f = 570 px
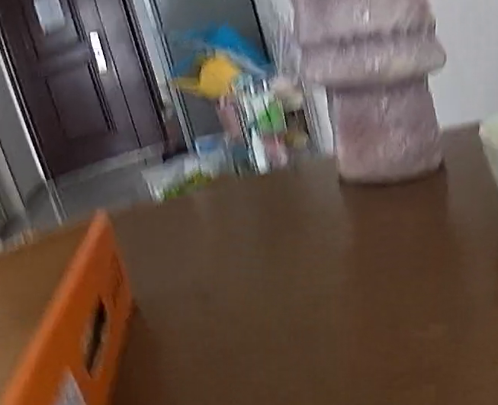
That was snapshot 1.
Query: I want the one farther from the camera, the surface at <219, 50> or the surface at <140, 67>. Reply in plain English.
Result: The surface at <140, 67>, by depth.
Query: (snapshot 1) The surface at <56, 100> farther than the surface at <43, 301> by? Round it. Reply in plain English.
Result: Roughly 4.2 m.
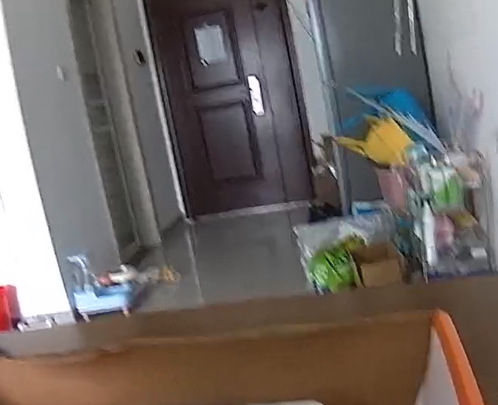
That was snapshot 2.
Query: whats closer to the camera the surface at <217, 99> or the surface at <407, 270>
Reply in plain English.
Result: The surface at <407, 270>, by the look of it.
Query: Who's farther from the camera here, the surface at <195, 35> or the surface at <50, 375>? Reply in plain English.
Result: Farther: the surface at <195, 35>
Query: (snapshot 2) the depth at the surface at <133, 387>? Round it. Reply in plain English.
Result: The camera is 0.3 m from the surface at <133, 387>.
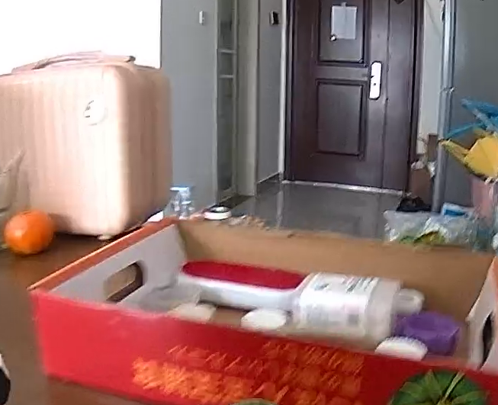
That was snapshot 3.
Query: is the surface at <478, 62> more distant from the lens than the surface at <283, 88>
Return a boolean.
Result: False
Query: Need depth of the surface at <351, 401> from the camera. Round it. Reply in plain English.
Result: Approximately 0.3 m.
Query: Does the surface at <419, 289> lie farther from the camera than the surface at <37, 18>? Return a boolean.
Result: False
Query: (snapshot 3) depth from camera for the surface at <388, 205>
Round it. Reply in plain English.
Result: 4.3 m from the camera.
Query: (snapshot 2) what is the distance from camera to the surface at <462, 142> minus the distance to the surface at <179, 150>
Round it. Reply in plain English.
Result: Something like -2.6 m.
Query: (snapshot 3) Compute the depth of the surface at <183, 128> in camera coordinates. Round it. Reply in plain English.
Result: 3.3 m or so.
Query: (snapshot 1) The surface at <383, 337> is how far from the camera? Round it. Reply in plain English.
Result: It's about 0.3 m away.
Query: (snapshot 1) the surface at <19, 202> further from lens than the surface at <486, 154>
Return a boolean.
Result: True
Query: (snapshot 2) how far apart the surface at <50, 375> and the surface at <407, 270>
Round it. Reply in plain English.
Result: My estimate is 2.0 m.
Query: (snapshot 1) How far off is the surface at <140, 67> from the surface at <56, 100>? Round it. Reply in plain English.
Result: It's about 0.8 m.
